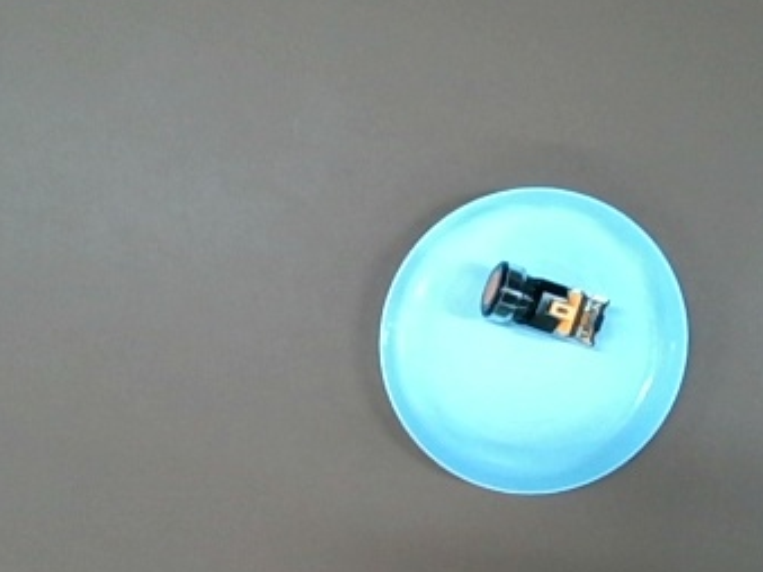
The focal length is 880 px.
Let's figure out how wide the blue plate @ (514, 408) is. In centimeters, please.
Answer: 18.5 centimeters.
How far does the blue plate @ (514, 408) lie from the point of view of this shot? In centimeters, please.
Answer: 54.7 centimeters.
